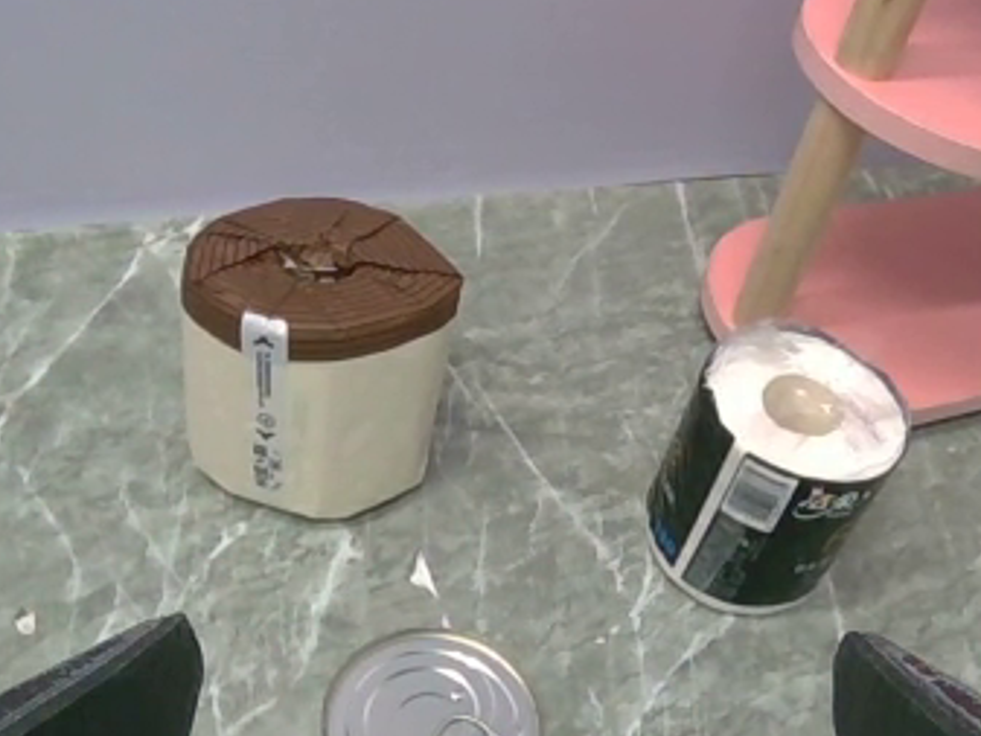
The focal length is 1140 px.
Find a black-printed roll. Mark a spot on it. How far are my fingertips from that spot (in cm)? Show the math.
Where the fingertips would meet: pixel (509, 655), depth ≈ 14.9 cm
Black-printed roll: pixel (787, 440), depth ≈ 50.5 cm
Forward = object depth - fingertip depth = 50.5 - 14.9 = 35.6 cm
Right of the fingertips ≈ 10.9 cm
Down from the fingertips ≈ -5.3 cm
Distance = √(forward² + right² + down²) = √(35.6² + 10.9² + (-5.3)²) = 37.6 cm
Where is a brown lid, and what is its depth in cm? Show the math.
Position in the image: (336, 266)
Opposite edges: (184, 279), (461, 279)
Apparent size = 461 - 184 = 277 px
Physical size ≈ 12.1 cm
Distance from the camera = focal length · physical size / apparent size = 1140 · 12.1 / 277 = 49.8 cm
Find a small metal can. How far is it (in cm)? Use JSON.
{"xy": [432, 722], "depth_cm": 38.3}
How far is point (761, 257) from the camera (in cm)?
63.0
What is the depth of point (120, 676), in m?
0.127
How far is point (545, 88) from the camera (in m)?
0.716
